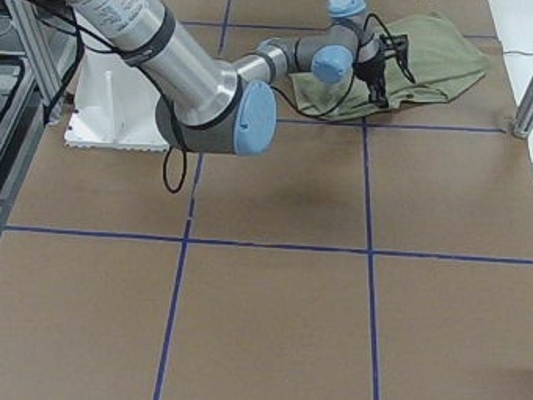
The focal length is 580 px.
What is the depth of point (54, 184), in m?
1.338
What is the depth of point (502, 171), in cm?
137.0
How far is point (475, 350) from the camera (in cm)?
110.7
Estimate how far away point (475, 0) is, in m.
1.797
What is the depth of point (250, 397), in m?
1.049
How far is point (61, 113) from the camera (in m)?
1.466
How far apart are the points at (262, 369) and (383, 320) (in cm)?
26.0
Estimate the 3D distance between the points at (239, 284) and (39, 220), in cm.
47.6
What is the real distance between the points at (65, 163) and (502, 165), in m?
1.047
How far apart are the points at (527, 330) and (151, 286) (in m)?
0.751
